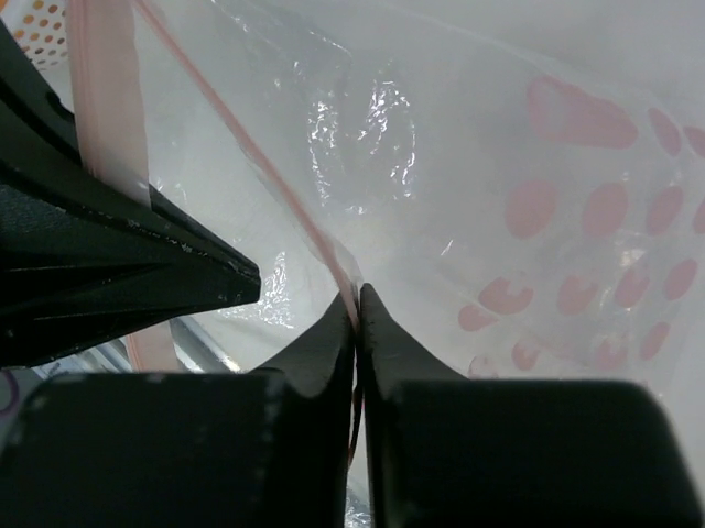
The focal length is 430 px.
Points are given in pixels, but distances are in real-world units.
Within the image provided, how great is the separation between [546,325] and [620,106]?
166 millimetres

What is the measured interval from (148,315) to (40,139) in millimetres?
63

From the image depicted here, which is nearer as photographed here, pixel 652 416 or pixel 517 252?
pixel 652 416

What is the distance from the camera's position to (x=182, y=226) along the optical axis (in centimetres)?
13.9

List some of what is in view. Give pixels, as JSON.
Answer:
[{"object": "zipper", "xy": [107, 88]}]

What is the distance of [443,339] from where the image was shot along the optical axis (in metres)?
0.342

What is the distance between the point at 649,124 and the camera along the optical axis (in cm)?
29.9

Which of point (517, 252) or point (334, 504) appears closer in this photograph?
point (334, 504)

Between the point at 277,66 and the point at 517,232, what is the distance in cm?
22.1

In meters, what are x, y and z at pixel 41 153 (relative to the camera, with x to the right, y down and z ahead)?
(-0.077, -0.028, 0.104)

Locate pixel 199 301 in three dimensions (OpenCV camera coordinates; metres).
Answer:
(-0.056, 0.013, 0.153)

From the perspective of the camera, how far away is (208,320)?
37.5cm

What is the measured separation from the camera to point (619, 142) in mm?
303

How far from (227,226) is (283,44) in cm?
14.7

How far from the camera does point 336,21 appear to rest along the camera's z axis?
1.027 feet

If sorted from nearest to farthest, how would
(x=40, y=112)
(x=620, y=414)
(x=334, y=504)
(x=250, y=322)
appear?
(x=620, y=414) < (x=334, y=504) < (x=40, y=112) < (x=250, y=322)

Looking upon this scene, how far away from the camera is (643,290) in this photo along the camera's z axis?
31.5cm

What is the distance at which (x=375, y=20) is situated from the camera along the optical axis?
0.310 metres
